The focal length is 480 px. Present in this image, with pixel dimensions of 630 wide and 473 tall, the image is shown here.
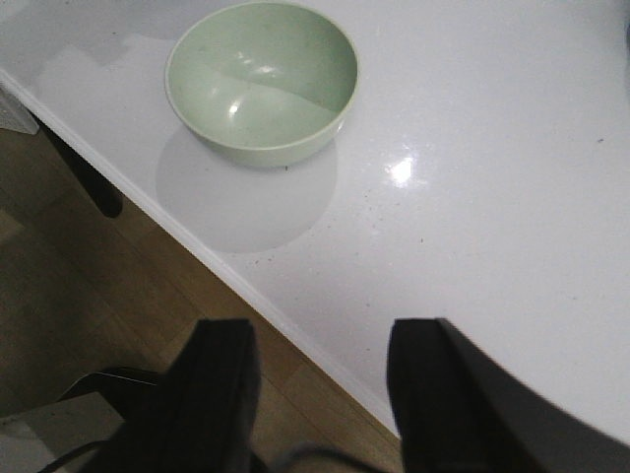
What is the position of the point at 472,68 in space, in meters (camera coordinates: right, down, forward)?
(0.136, -0.133, 0.415)

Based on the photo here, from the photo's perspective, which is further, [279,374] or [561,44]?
[279,374]

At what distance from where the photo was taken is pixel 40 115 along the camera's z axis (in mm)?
393

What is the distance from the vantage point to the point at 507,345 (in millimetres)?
311

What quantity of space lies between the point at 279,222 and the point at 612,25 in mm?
355

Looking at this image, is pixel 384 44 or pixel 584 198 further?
pixel 384 44

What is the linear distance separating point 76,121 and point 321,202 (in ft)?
0.681

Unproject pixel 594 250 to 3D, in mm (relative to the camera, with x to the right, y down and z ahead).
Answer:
(196, 18, 340)

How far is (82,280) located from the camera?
3.659 feet

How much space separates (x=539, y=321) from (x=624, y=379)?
0.189 ft

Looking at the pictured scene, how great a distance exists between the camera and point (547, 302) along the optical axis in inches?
12.74

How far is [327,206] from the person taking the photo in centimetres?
35.5

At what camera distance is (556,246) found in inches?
13.43

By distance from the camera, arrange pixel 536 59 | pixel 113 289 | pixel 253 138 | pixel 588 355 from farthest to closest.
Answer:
pixel 113 289, pixel 536 59, pixel 253 138, pixel 588 355

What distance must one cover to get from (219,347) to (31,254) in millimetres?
1225

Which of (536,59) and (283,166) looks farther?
(536,59)

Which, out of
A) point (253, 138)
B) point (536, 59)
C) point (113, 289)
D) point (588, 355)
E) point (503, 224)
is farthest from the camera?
point (113, 289)

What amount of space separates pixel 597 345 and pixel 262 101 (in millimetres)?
293

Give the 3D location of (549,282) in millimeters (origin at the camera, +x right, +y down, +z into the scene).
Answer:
(161, 39, 330)

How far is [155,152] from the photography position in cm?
37.6

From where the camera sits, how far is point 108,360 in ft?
3.399

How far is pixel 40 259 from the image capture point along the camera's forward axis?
1.137 meters

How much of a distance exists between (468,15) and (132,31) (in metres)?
0.301
